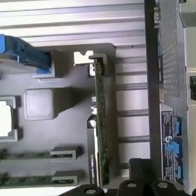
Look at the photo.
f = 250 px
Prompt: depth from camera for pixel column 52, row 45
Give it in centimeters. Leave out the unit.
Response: 38.2

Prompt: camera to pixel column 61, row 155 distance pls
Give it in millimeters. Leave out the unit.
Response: 360

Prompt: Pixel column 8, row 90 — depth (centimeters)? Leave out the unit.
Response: 38.1

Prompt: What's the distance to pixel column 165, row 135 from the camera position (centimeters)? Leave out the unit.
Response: 35.3

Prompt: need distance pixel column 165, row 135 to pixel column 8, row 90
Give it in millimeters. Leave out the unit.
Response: 237

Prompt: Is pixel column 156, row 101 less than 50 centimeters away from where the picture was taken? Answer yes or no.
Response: yes

